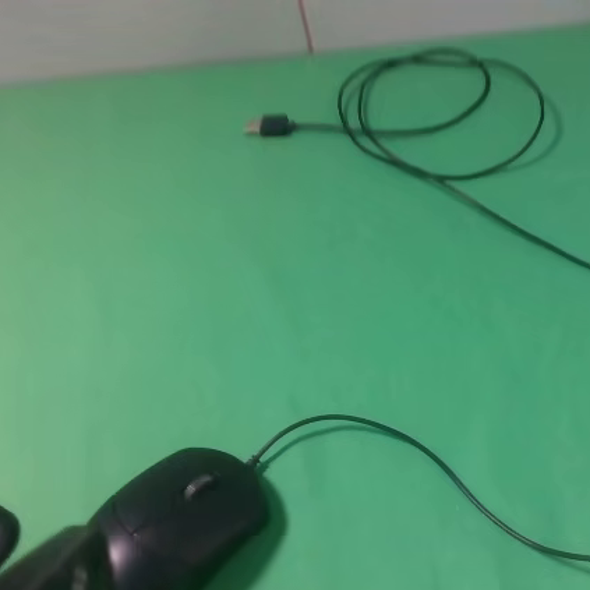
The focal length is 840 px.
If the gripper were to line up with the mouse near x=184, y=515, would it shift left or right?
left
